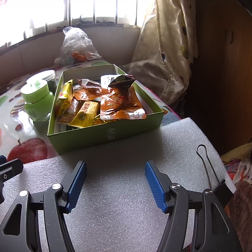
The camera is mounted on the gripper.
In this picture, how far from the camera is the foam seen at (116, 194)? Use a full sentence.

The foam seen at (116, 194) is at a depth of 10.1 centimetres.

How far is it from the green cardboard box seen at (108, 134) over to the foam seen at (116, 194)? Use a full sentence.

The distance of the green cardboard box seen at (108, 134) from the foam seen at (116, 194) is about 6.8 centimetres.

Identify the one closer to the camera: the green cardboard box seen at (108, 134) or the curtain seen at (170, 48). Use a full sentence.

Of the green cardboard box seen at (108, 134) and the curtain seen at (170, 48), the shallower in depth is the green cardboard box.

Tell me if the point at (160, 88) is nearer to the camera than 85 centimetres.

yes

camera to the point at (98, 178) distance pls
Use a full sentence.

The distance between the lens and the point at (98, 178) is 11.1 centimetres.

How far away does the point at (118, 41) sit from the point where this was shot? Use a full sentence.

The point at (118, 41) has a depth from the camera of 61.0 centimetres.

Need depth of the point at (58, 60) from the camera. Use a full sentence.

In camera coordinates, the point at (58, 60) has a depth of 45.1 centimetres.

